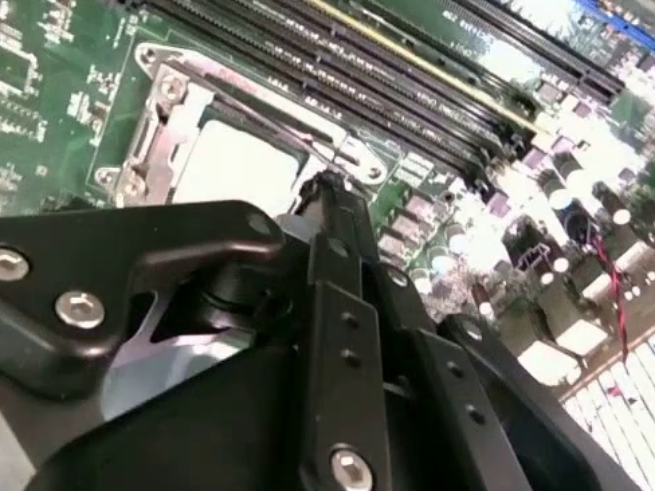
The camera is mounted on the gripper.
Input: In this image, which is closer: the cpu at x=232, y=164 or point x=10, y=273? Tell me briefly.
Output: The closer one is point x=10, y=273.
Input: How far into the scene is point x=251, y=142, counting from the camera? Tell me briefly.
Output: It's 19.8 cm away.
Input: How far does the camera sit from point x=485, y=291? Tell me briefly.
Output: 24.1 cm from the camera.
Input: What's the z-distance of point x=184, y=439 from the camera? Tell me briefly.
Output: 6.6 cm or so.
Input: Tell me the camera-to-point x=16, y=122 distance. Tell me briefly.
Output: That's 20.3 cm.
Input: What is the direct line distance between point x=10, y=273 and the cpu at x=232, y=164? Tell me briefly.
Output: Estimated: 13.7 cm.
